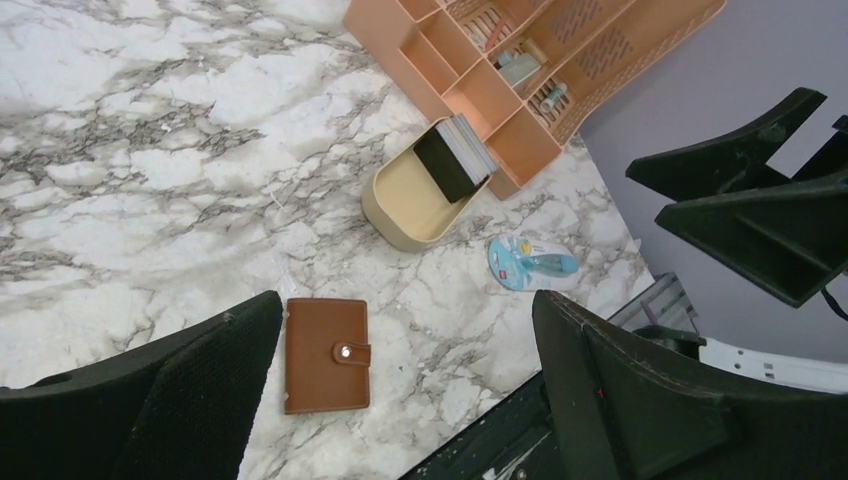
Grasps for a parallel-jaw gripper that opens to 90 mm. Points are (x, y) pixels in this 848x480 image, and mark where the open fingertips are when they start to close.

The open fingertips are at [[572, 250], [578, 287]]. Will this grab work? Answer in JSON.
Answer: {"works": false, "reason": "misses"}

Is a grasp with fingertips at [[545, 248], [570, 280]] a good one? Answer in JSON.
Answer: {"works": true}

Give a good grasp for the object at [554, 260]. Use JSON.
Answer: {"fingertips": [[546, 249], [550, 280]]}

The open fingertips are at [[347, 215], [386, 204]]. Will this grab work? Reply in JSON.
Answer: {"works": true}

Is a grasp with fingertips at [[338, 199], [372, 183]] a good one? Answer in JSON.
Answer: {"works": false, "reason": "off_balance"}

